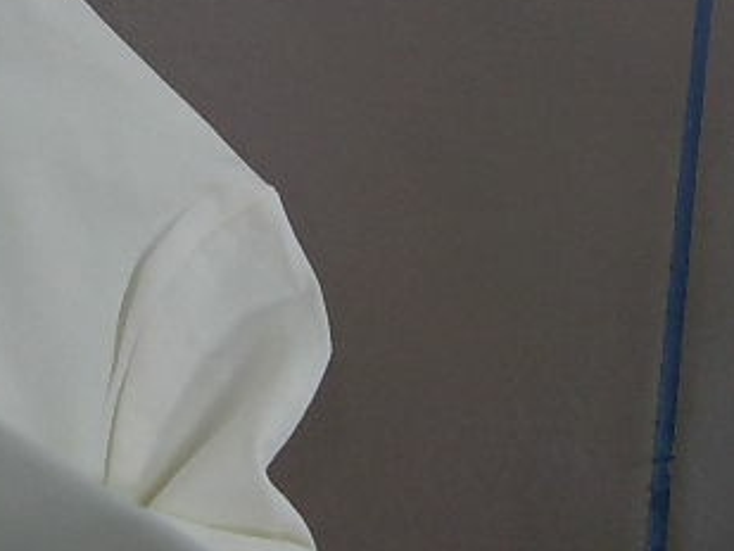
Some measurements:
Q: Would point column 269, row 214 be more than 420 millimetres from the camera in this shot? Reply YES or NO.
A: NO
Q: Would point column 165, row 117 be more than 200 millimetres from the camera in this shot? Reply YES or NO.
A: YES
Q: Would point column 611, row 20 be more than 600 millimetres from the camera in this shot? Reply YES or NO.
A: NO
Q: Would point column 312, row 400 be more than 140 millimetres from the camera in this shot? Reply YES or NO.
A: YES
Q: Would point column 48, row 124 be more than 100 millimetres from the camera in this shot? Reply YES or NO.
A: YES
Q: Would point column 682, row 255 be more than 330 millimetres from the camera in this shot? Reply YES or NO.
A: YES
